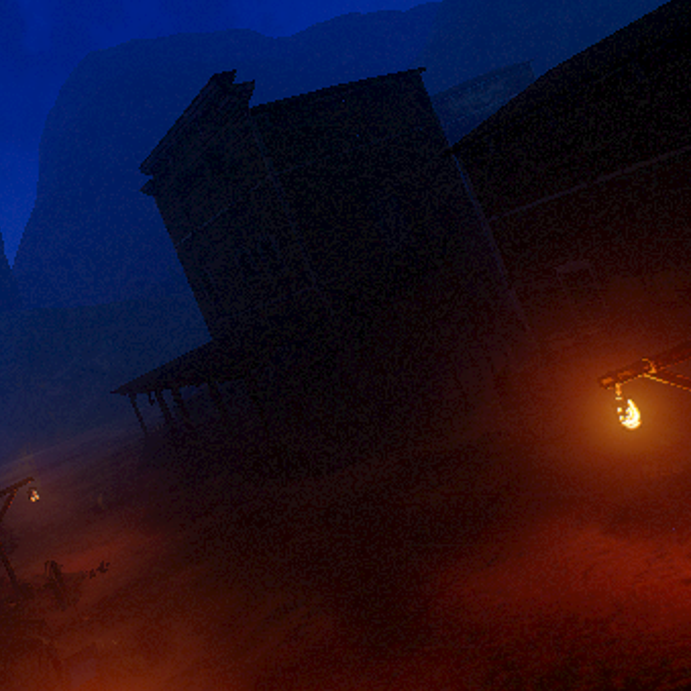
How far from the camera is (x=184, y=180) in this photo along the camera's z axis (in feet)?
86.2

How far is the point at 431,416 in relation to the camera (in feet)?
67.6

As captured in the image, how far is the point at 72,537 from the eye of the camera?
22.8 metres

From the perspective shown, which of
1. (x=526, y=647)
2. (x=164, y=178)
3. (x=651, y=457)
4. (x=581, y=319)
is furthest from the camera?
(x=164, y=178)

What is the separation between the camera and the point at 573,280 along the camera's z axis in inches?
690

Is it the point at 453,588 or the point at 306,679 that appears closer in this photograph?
the point at 306,679

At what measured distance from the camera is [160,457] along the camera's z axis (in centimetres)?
3034

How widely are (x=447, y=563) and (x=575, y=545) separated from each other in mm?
2137

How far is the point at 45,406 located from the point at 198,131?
4479 centimetres

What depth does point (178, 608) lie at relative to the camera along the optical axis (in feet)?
46.2

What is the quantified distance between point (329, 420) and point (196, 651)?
10.2m

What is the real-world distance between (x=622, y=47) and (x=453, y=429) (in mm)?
10155

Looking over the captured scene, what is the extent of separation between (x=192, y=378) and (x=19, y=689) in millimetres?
10874

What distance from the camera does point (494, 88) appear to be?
55637 millimetres

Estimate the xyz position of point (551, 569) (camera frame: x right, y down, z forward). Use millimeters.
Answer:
(3071, 3398, 10907)

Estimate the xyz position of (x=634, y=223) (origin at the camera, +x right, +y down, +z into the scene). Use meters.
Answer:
(6.21, -2.75, 15.24)

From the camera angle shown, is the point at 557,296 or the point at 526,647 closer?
the point at 526,647

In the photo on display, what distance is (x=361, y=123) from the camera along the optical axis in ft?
77.5

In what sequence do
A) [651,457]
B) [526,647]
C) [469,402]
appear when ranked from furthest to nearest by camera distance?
[469,402] > [651,457] > [526,647]

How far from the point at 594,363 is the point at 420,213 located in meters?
11.5

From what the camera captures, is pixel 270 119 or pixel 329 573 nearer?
pixel 329 573

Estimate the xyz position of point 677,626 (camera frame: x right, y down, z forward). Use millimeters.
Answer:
(3924, 3353, 8851)

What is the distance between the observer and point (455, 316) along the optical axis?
19.7 meters
